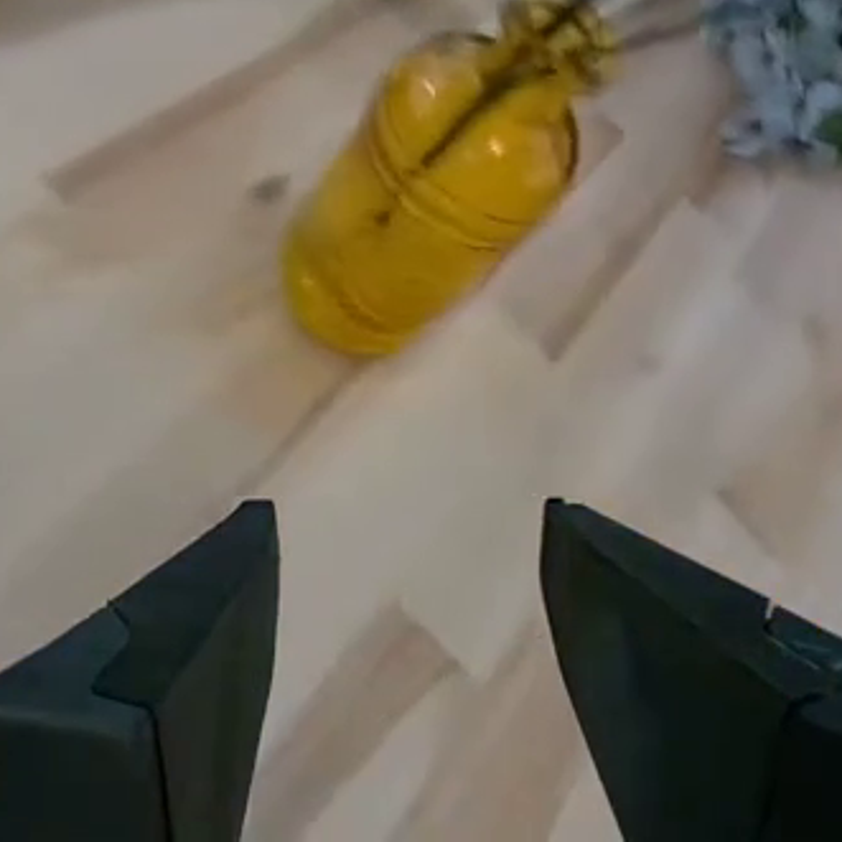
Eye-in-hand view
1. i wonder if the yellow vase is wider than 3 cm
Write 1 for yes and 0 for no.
1
